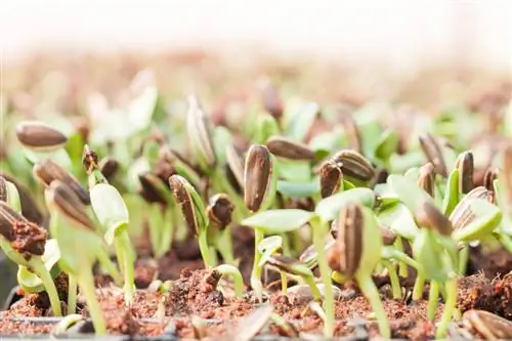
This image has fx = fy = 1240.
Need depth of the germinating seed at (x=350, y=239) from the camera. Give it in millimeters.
It's 249 millimeters away.
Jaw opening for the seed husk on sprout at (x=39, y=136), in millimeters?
Around 7 millimeters across.
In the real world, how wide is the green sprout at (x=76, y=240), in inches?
Something like 0.3 inches.
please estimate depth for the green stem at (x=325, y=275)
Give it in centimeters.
Roughly 26.4 centimeters.
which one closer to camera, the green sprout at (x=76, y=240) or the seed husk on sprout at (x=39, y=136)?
It's the green sprout.
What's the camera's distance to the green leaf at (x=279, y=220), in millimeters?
262 millimeters.
